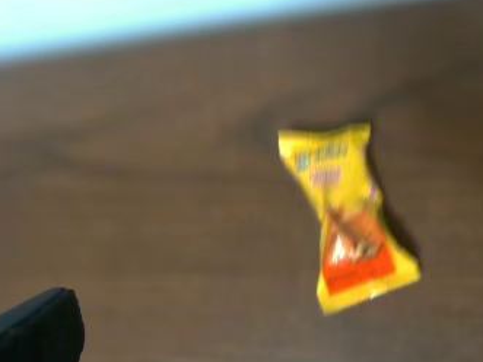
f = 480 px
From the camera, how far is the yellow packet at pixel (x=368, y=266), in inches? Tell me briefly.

Depth: 11.7 inches.

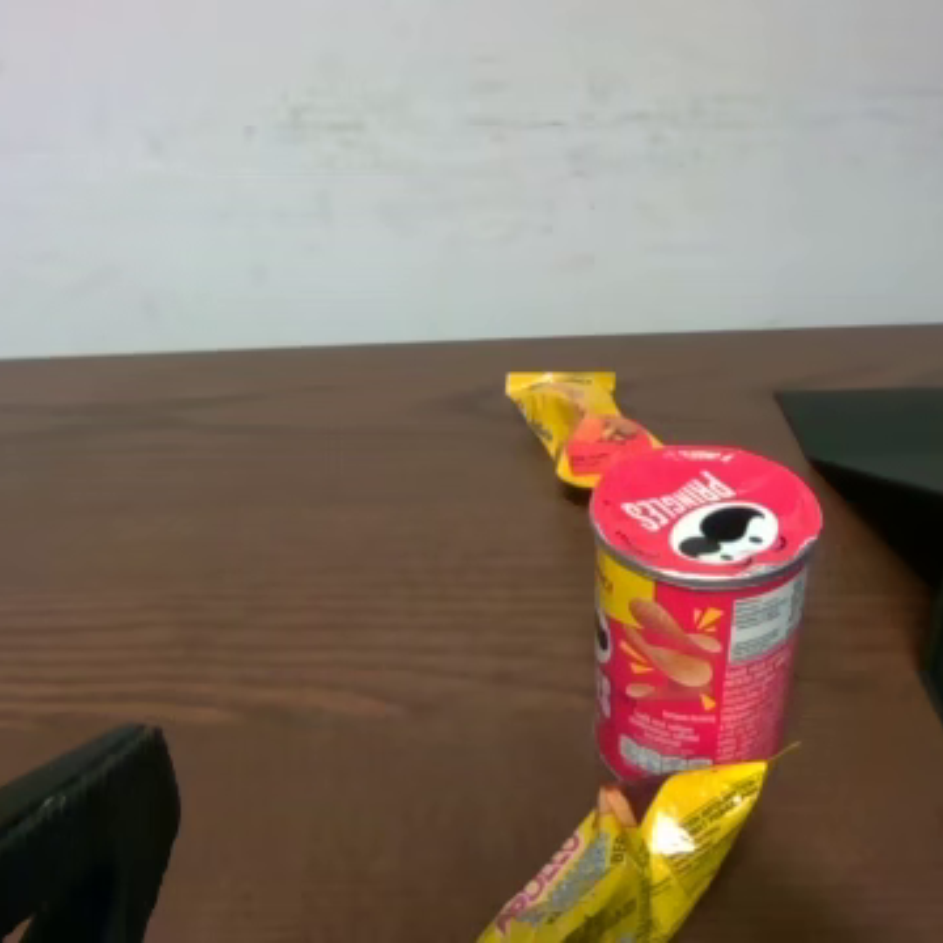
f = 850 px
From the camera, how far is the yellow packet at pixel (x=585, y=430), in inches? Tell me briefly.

Depth: 17.3 inches.

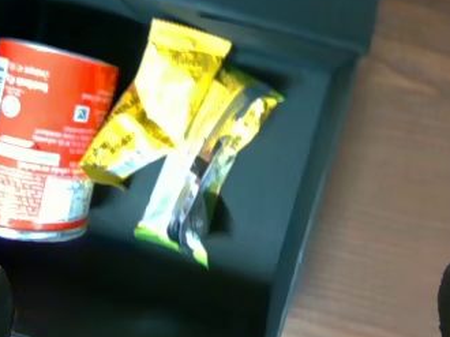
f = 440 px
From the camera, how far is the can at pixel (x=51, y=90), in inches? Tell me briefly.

Depth: 8.8 inches.

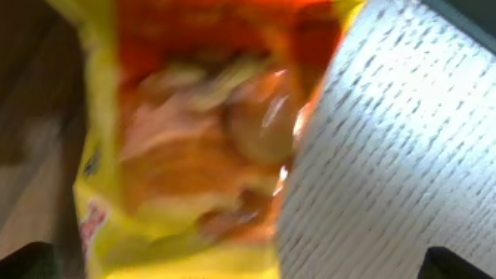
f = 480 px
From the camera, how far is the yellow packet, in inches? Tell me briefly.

Depth: 3.5 inches.

